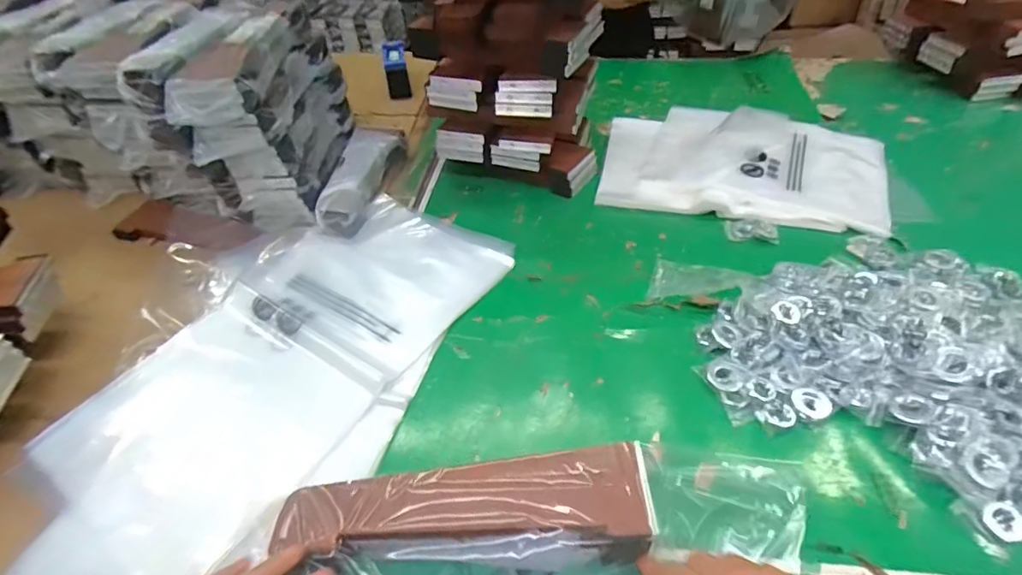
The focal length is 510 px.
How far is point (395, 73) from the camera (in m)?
1.020
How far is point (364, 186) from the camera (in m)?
0.775
